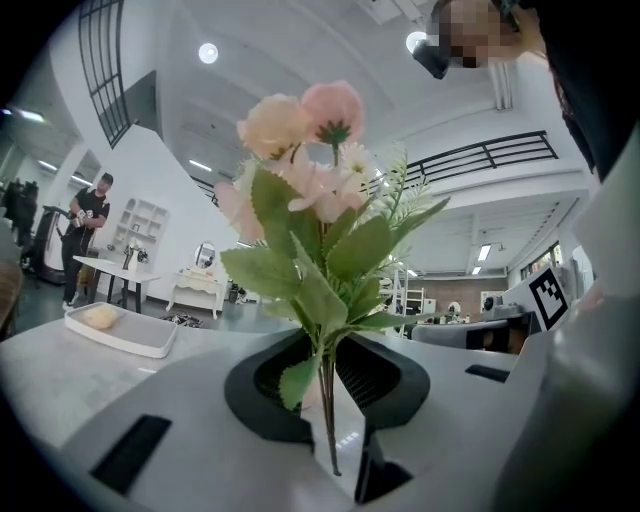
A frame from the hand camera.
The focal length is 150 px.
Input: does pixel (212, 168) exceed 9 m in distance from the camera
(yes/no)
Output: No
Input: Tell me how far into the scene pixel (285, 207) sits, measured from the camera. Reply in plain English.
Output: The camera is 0.10 m from pixel (285, 207).
Input: From the viewpoint of this shot, is pixel (441, 134) under 4.6 m away? (yes/no)
Output: Yes
Input: How far does pixel (216, 270) lie from the point of view of this shot? Reply in plain English.
Output: 2.73 m or so.
Input: Say the depth of pixel (212, 234). Reply in plain English.
Output: Its depth is about 2.82 m.
Input: Can you tell if pixel (194, 282) is closer to the camera than pixel (458, 208)? (yes/no)
Output: No
